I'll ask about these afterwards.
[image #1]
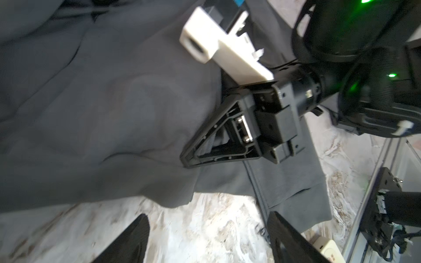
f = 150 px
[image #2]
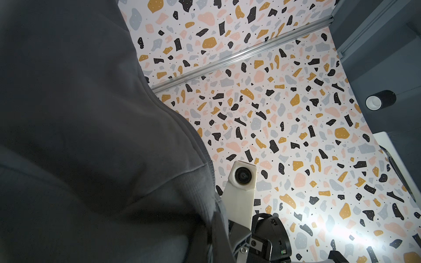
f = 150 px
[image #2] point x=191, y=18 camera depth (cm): 50
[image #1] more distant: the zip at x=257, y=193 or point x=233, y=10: zip at x=257, y=193
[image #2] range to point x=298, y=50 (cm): 74
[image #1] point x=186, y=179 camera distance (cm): 17
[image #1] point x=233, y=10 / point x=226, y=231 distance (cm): 24
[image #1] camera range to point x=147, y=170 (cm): 17
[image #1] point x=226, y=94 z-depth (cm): 16
